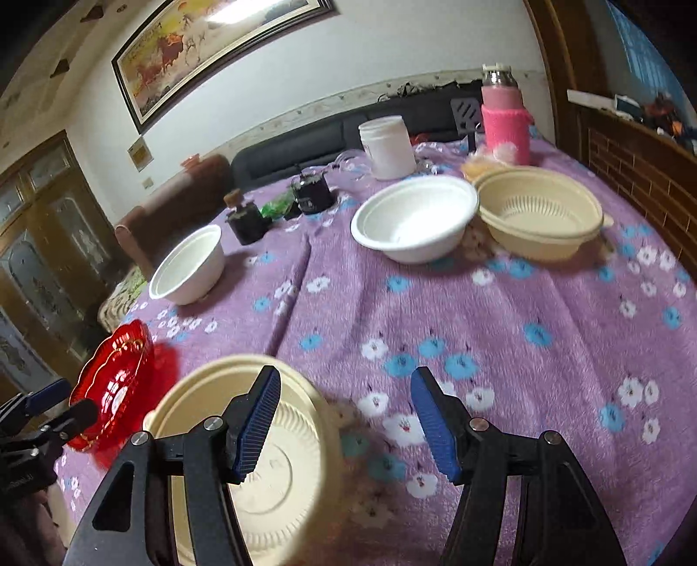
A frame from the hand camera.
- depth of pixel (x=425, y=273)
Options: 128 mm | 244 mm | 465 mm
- 244 mm
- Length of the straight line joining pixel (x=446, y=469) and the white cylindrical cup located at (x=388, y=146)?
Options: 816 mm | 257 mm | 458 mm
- 458 mm
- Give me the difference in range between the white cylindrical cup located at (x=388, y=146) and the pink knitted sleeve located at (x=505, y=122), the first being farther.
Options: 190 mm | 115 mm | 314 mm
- 115 mm
